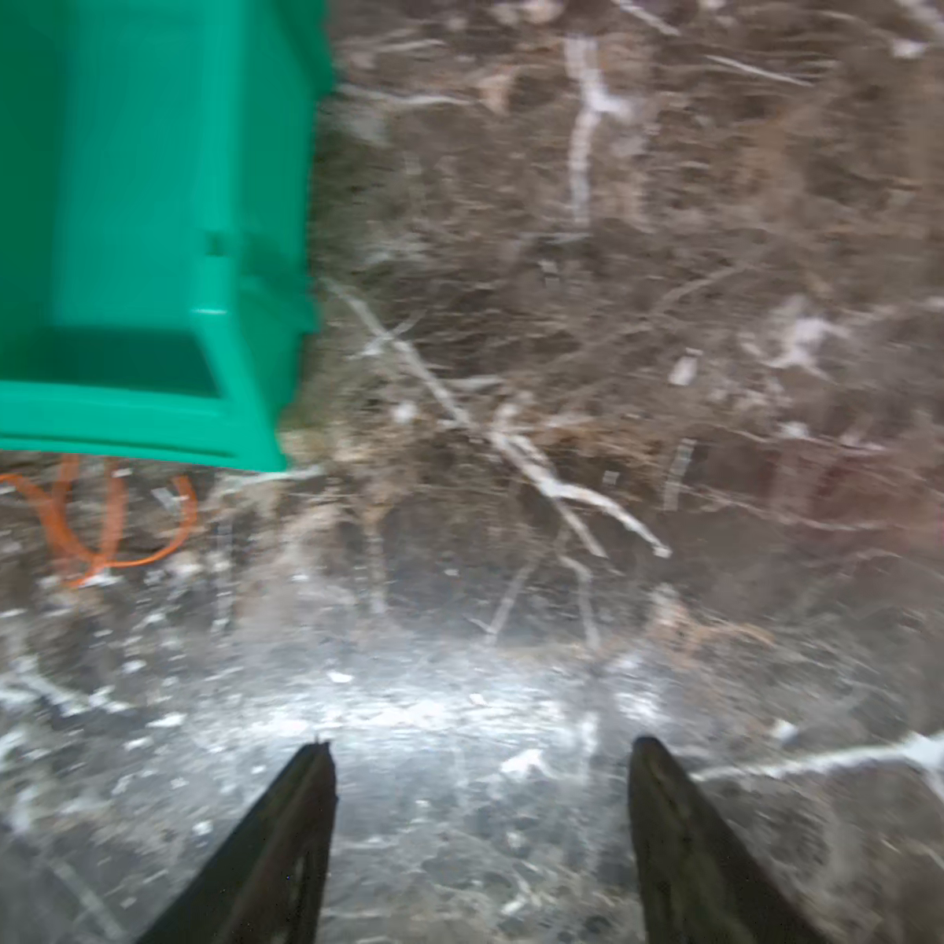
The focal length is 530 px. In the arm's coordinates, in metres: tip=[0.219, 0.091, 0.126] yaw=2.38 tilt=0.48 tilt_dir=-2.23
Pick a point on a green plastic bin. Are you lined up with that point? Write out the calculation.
Green plastic bin: at (49, 165)
Going straight down, the gripper lands at: (496, 607)
Gap right in the image ≈ -0.175 m
Gap up in the image ≈ 0.160 m
Image right, in the arm's axes = (cos(yaw), sin(yaw)) = (cos(2.38), sin(2.38)) = (-0.724, 0.690)
Image up, in the arm's axes = (-sin(yaw), cos(yaw)) = (-0.690, -0.724)
Move = gap right * image right + gap up * image up = -0.175 * (-0.724, 0.690) + 0.160 * (-0.690, -0.724) = (0.016, -0.237) m
Target = tip + move = (0.219, 0.091) + (0.016, -0.237) = (0.235, -0.146) m
Length of the move = sqrt(0.016^2 + (-0.237)^2) = 0.238 m
Lined up (within 0.02 m)? 0.238 >= 0.02, so no
